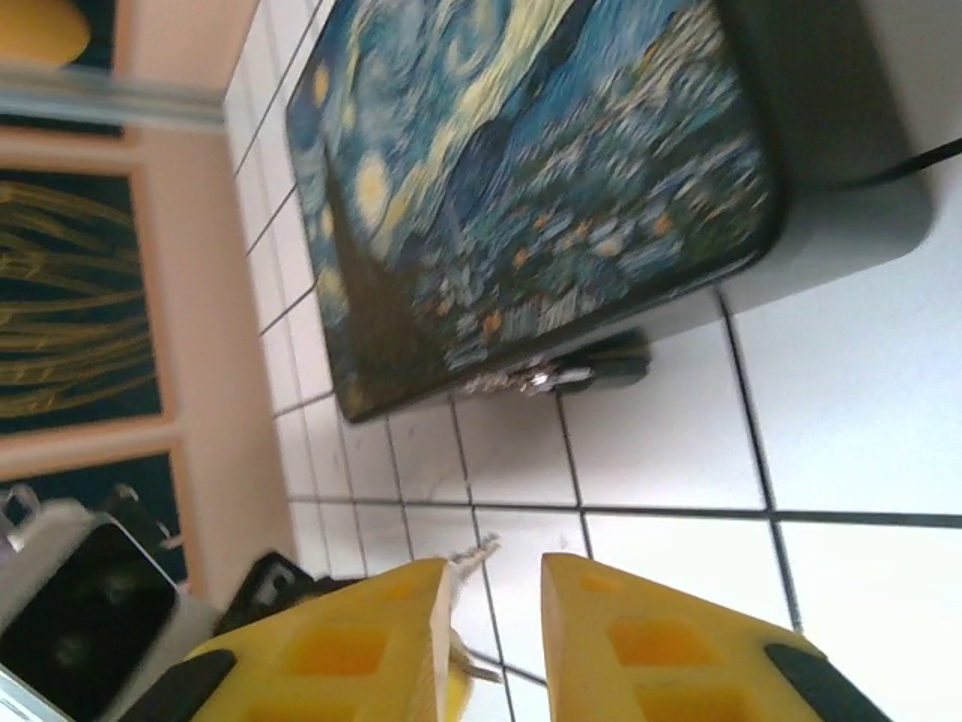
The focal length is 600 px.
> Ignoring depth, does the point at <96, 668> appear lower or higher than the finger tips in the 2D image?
lower
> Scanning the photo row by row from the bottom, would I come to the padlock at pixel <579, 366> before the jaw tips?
no
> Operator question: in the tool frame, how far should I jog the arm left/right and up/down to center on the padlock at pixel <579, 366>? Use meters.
0.034 metres right / 0.027 metres down
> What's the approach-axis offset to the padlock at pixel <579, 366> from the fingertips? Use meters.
0.131 metres
